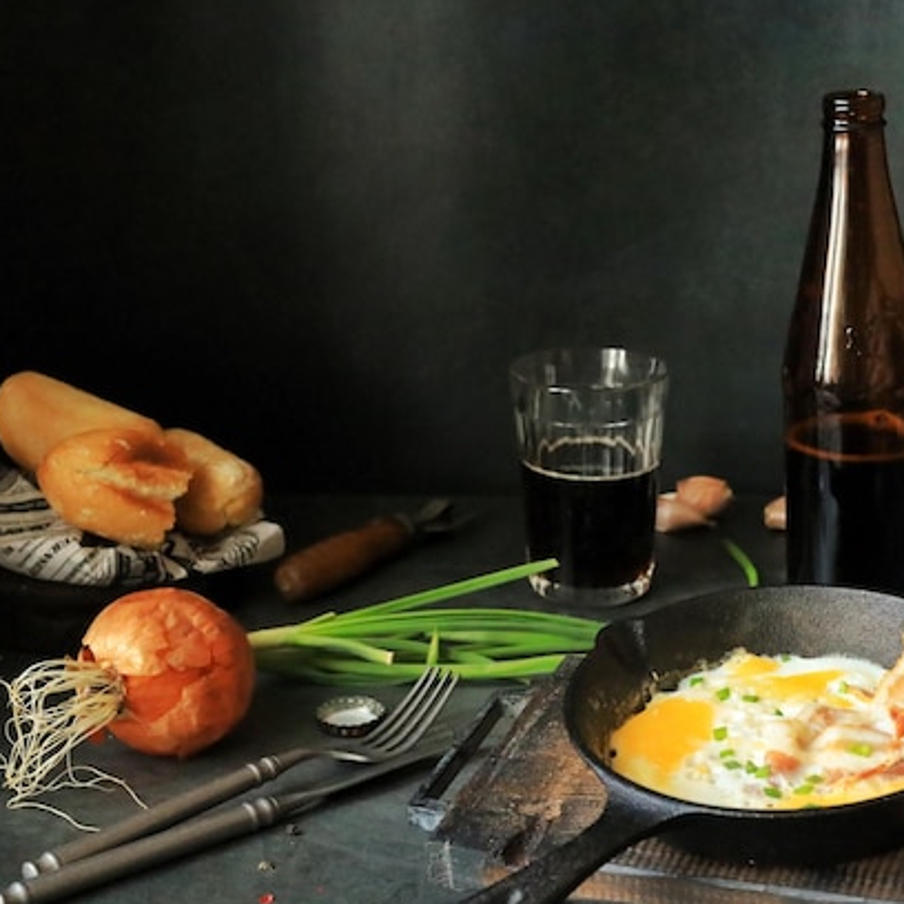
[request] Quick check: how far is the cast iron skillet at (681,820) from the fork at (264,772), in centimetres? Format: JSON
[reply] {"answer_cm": 26.8}
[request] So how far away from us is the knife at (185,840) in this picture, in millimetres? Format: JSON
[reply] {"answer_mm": 1173}
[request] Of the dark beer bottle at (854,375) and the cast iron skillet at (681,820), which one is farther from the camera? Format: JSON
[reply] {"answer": "dark beer bottle"}
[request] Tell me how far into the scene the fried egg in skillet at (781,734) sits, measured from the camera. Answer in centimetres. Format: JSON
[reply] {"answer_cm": 111.4}
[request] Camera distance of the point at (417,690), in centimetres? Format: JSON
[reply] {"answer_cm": 131.0}
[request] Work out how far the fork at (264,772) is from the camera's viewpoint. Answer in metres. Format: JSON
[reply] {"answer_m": 1.217}
